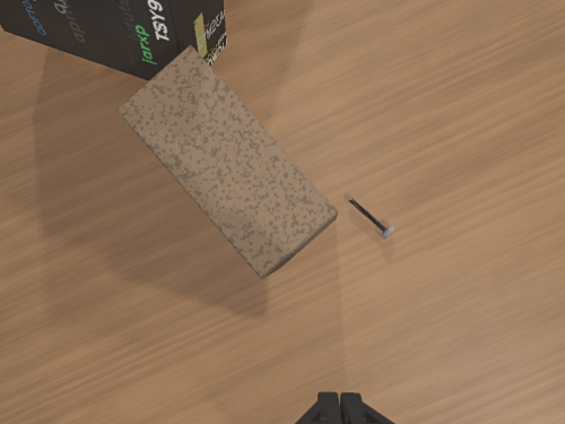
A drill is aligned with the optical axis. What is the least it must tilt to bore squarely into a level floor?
8 degrees
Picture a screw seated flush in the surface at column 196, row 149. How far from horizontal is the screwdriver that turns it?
90 degrees
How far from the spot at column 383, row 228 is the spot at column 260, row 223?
70 mm
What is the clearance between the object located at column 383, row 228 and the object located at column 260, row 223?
10 mm
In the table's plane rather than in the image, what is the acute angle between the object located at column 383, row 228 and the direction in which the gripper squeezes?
39 degrees
